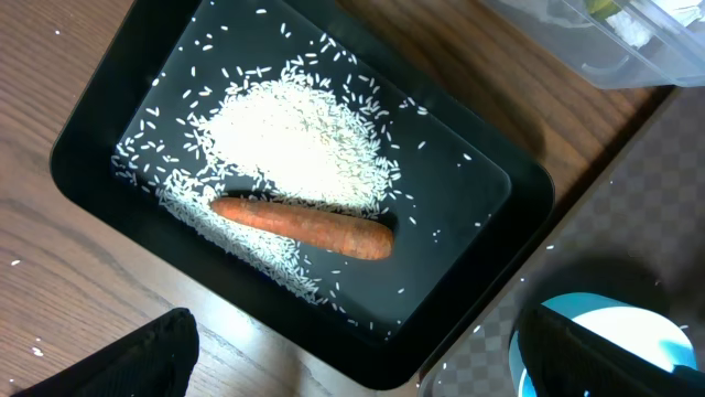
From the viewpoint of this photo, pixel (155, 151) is 0.250 metres away.
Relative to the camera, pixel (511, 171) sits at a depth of 0.248 metres.
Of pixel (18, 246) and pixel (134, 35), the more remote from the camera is pixel (18, 246).
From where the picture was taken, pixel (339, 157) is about 0.251 metres away.
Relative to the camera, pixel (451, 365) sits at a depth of 0.286 metres.
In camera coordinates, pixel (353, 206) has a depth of 0.258 metres.
